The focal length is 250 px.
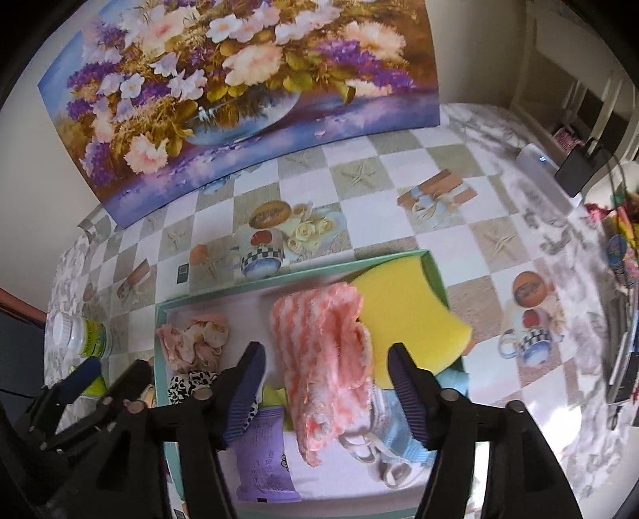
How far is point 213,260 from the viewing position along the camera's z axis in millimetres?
274

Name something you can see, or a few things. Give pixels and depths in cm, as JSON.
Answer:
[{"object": "purple packet", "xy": [264, 459], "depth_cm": 15.9}, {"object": "yellow sponge", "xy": [407, 315], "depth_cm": 16.6}, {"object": "orange-and-white striped cloth", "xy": [324, 359], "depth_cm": 15.2}]

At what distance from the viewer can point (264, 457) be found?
160 mm

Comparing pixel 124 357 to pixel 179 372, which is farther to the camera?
pixel 124 357

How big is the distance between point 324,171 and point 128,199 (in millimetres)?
340

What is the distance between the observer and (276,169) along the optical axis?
1.007ft

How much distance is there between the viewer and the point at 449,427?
2.20 inches

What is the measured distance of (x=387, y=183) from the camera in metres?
0.26

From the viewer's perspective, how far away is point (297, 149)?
30.9cm

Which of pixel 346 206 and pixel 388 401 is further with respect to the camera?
pixel 346 206

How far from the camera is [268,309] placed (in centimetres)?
23.4

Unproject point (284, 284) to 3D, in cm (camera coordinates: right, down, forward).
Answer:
(-3.7, 0.3, 22.6)

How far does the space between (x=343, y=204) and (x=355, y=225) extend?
0.105 feet

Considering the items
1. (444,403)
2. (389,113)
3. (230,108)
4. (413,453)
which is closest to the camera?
(444,403)

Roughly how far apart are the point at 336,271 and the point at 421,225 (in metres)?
0.11

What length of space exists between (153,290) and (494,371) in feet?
1.36

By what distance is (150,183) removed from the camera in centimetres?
30.0

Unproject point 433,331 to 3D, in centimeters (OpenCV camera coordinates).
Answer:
(7.5, 3.4, 15.3)
